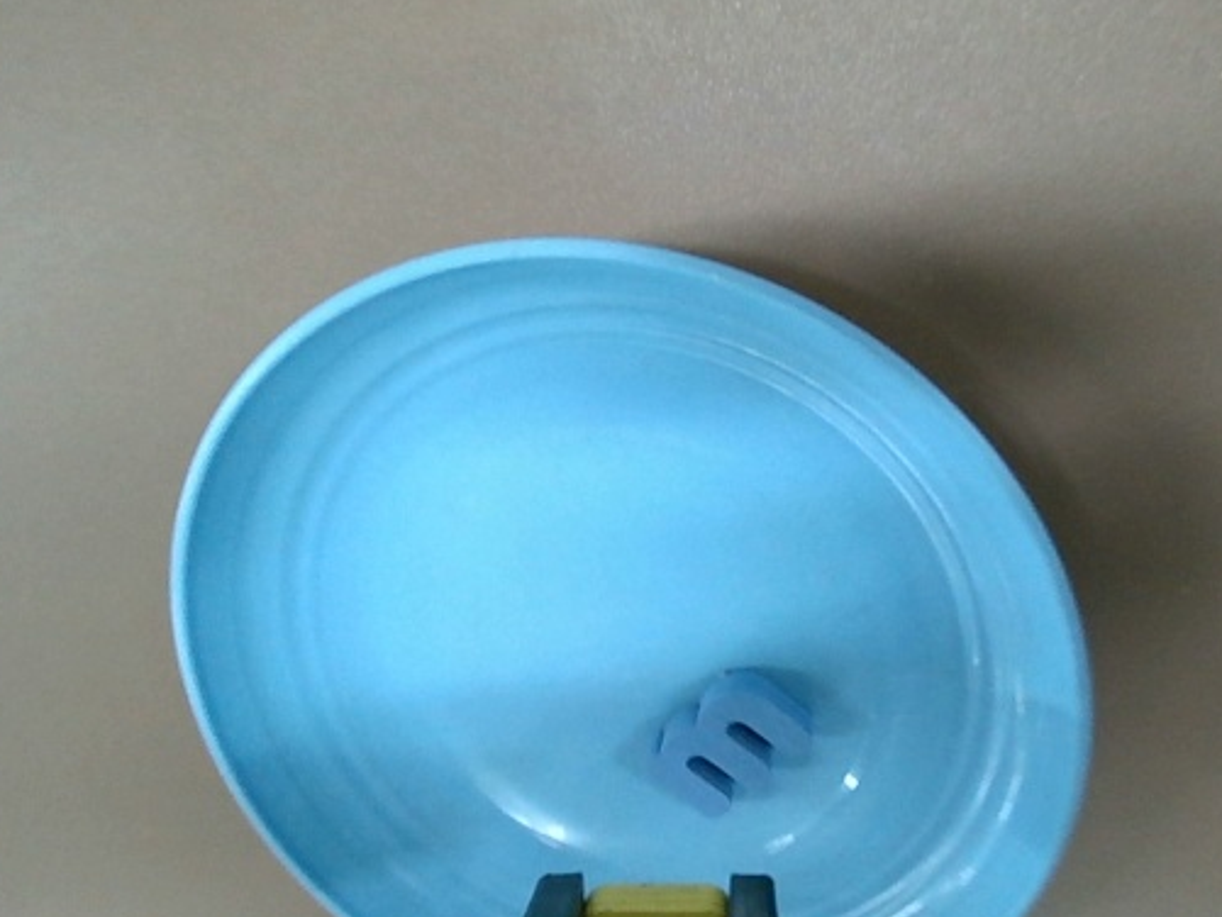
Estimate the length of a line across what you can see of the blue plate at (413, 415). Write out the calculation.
Actual size ≈ 18.8 cm
Opposite edges: (171, 580), (1087, 660)
Size in pixels = √((1087 - 171)² + (660 - 580)²) = 919 px
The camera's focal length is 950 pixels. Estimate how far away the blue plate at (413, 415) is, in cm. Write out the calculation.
Depth = focal length · actual size / size in pixels = 950 · 18.8 / 919 = 19.4 cm
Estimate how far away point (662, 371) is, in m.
0.186
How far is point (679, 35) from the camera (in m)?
0.168
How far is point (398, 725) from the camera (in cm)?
23.5
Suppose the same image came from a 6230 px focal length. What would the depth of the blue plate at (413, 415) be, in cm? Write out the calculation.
Depth = focal length · actual size / size in pixels = 6230 · 18.8 / 919 = 127.4 cm
